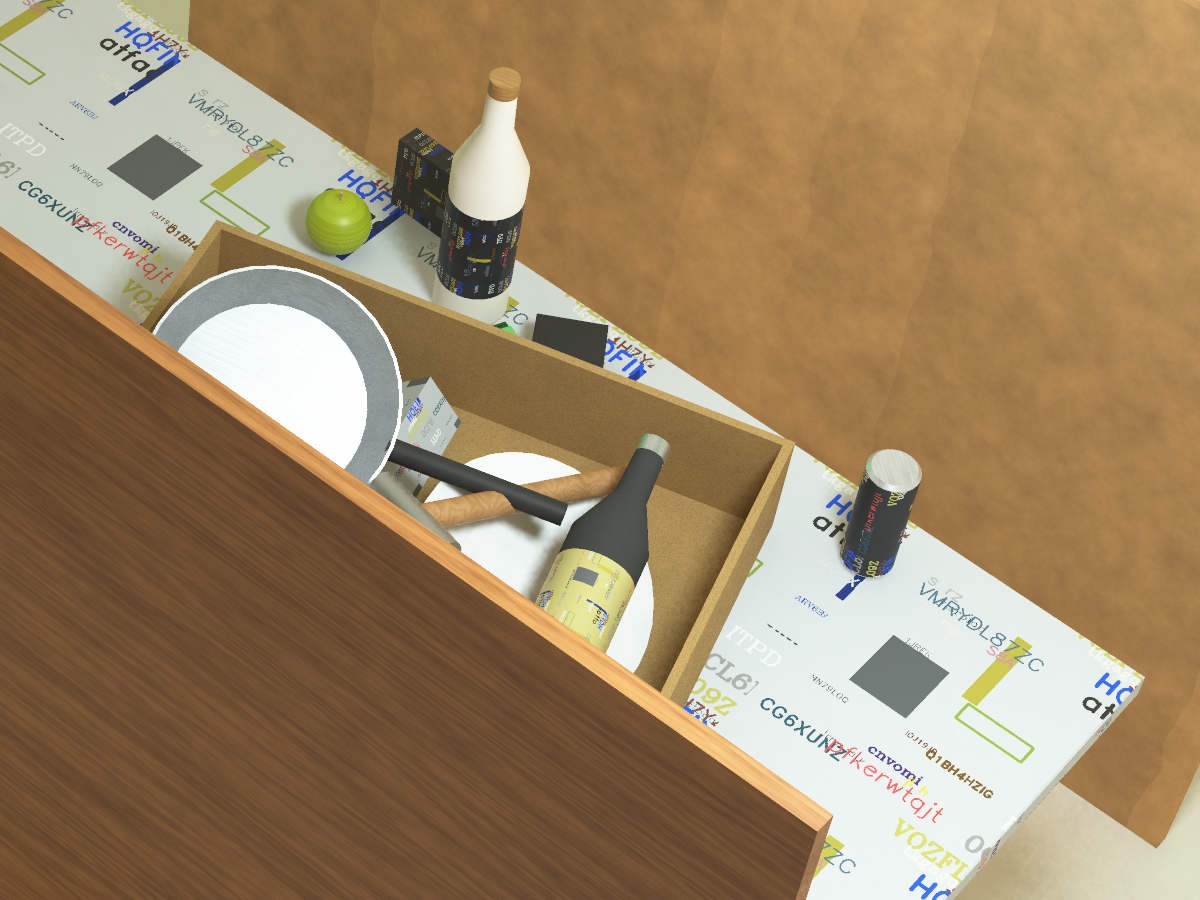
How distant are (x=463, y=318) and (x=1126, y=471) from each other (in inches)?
30.01

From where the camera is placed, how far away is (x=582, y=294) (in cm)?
387.5

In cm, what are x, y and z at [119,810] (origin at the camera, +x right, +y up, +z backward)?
(-43.4, -32.5, -299.4)

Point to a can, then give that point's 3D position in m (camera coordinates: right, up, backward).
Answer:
(880, 513), at (0.262, -0.059, -3.098)

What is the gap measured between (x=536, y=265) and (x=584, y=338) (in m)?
0.633

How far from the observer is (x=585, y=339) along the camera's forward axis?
327.7 cm

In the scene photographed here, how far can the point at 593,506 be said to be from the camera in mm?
3086

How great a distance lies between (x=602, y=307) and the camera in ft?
12.679

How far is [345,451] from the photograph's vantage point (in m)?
3.035

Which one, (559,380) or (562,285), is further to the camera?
(562,285)

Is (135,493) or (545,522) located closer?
(135,493)

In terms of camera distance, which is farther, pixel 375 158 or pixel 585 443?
pixel 375 158

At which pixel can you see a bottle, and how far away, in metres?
(484, 209), 3.197 metres

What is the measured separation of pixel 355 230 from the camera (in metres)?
3.322

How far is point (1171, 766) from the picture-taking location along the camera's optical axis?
12.064 feet

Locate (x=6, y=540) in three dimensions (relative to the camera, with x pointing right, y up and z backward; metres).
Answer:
(-0.510, -0.078, -2.851)

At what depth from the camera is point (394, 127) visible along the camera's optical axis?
3.925 m

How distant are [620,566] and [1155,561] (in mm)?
798

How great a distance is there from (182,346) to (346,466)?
185mm
